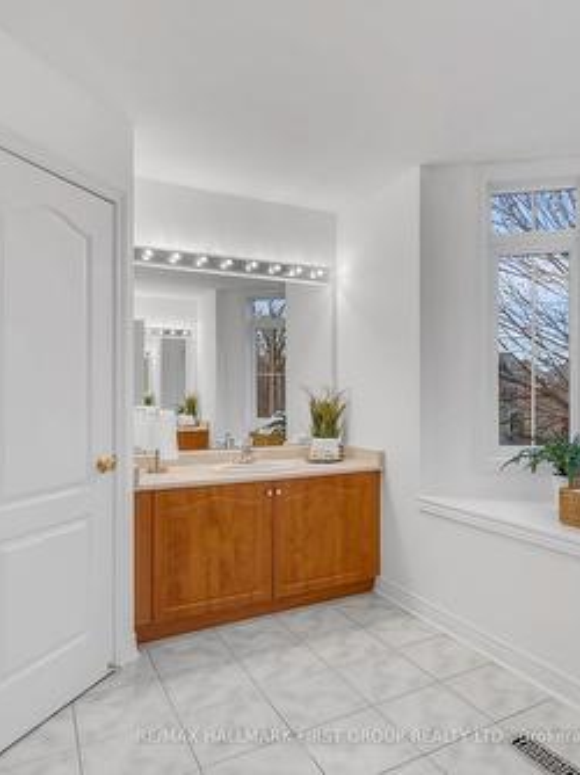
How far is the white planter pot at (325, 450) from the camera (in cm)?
342.8
